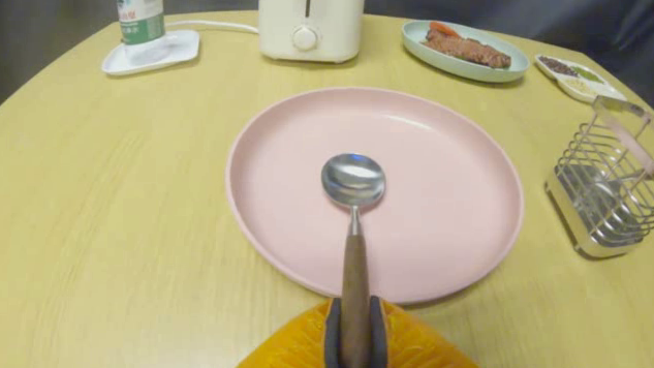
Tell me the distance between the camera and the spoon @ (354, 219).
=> 202 millimeters.
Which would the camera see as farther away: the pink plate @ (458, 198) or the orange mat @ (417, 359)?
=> The pink plate.
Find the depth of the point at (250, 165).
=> 234 millimeters.
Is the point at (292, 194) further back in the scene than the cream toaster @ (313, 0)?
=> No.
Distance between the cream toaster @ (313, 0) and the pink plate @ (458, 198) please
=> 277 millimeters.
